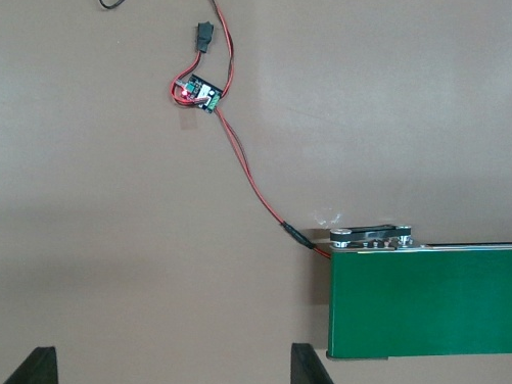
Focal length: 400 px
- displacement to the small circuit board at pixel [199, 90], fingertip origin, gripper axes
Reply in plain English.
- For the tool tip to get to the small circuit board at pixel [199, 90], move it 0.7 centimeters right, 18.5 centimeters up and 39.5 centimeters forward.
